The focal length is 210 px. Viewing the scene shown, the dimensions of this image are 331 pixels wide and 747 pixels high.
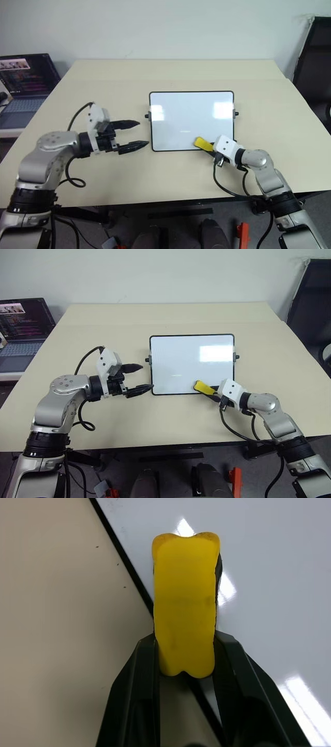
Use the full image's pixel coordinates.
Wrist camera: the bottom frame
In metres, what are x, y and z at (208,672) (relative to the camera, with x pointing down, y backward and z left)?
(0.020, -0.085, -0.017)

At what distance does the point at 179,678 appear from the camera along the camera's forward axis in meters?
0.101

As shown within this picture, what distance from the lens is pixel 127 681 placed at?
0.223ft

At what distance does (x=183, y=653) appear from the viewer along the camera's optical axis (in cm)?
8.6

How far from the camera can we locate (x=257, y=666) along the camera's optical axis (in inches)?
2.82

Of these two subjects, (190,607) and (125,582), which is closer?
(190,607)

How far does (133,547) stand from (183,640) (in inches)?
2.87

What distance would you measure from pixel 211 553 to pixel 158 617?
3.6 centimetres

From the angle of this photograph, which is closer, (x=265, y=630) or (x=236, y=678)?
(x=236, y=678)

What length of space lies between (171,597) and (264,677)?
0.148 feet

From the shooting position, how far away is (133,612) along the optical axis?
0.371 ft

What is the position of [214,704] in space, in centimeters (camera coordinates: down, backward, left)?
(3.8, -9.8, -2.3)

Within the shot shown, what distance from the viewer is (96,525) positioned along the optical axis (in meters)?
0.133

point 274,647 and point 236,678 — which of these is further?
point 274,647

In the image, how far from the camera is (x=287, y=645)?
106 mm

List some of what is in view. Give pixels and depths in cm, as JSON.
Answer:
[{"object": "eraser", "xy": [184, 616], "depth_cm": 8.6}]

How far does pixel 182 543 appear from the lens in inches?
3.60

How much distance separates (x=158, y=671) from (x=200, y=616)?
1.09 inches
